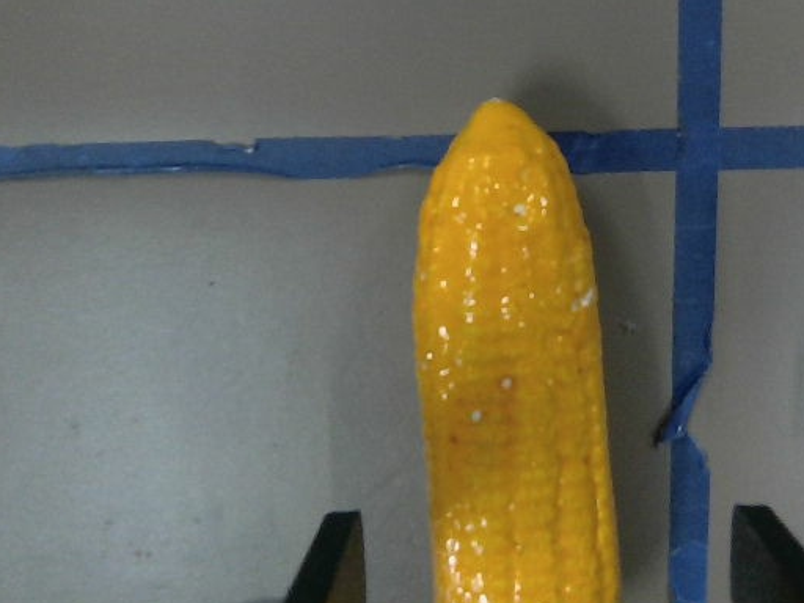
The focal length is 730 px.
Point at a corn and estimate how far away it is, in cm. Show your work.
Location: (506, 313)
Endpoints: (419, 385), (599, 371)
Span in the image = sqrt((599 - 419)^2 + (385 - 371)^2) = 181 px
Actual span: about 3.7 cm
Distance = focal length * actual span / span in the image = 730 * 3.7 / 181 = 14.9 cm
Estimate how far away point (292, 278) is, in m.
0.177
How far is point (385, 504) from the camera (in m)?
0.186
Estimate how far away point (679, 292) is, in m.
0.175
